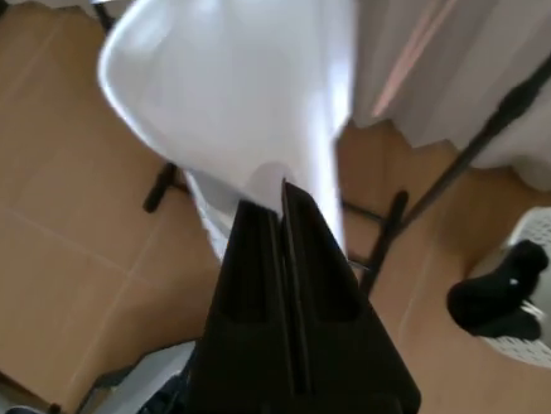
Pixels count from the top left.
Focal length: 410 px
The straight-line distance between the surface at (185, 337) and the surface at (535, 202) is 1.22 metres.
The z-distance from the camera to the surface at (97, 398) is 0.99 metres.
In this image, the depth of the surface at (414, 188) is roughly 1.41 metres.
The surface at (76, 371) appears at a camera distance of 1.22 metres.
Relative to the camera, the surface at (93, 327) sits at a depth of 1.26 metres.
